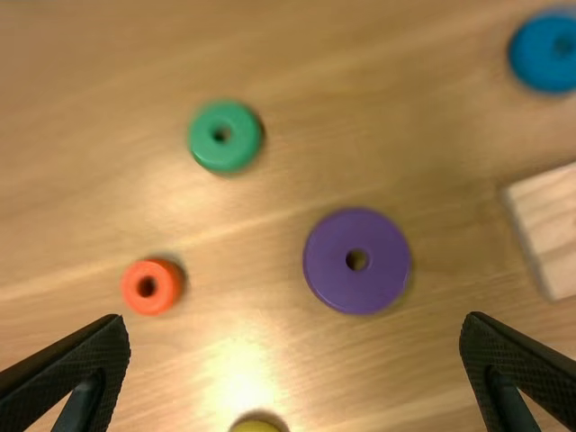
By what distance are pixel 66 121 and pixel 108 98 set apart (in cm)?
4.0

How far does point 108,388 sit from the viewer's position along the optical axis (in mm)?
72

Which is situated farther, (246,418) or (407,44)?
(407,44)

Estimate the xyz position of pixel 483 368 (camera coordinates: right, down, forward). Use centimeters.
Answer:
(4.0, 3.2, 7.3)

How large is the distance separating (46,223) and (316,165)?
218 mm

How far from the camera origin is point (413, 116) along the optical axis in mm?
263

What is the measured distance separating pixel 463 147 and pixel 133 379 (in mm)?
296

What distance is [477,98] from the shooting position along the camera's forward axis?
0.857ft

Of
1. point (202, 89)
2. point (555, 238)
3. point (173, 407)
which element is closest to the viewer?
point (555, 238)

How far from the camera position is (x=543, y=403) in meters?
0.058

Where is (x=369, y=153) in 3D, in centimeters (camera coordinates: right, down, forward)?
(5.8, -4.5, 26.3)

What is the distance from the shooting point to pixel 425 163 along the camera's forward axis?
0.259m

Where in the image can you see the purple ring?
(357, 261)

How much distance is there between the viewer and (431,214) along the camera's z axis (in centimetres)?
25.4

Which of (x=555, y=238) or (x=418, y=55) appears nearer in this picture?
(x=555, y=238)

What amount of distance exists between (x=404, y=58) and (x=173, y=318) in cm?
26.3

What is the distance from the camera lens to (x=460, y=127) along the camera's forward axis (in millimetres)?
260

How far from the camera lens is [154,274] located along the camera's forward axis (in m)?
0.245
